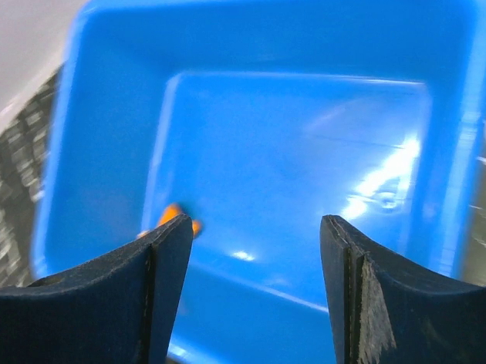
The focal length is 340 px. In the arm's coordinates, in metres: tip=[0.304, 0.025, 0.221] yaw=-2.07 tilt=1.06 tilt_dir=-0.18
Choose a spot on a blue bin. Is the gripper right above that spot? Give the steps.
Blue bin: pixel (274, 109)
Going straight down, the gripper lands at: (360, 216)
Gap right in the picture ≈ -0.092 m
Gap up in the picture ≈ 0.119 m
Picture right, in the arm's axes = (cos(yaw), sin(yaw)) = (cos(-2.07), sin(-2.07)) = (-0.479, -0.878)
Picture up, in the arm's axes = (-sin(yaw), cos(yaw)) = (0.878, -0.479)
Move = gap right × picture right + gap up × picture up = -0.092 × (-0.479, -0.878) + 0.119 × (0.878, -0.479) = (0.149, 0.024) m
Goal = tip + move = (0.304, 0.025) + (0.149, 0.024) = (0.453, 0.049) m
Distance to move = √(0.149² + 0.024²) = 0.151 m
Lined up (within 0.02 m)? 0.151 ≥ 0.02, so no
